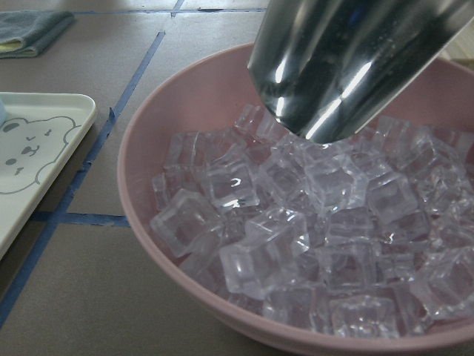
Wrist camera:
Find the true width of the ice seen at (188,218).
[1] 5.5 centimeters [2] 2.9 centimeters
[2] 2.9 centimeters
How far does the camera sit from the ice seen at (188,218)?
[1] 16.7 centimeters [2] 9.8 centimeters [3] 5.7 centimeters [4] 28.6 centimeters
[1] 16.7 centimeters
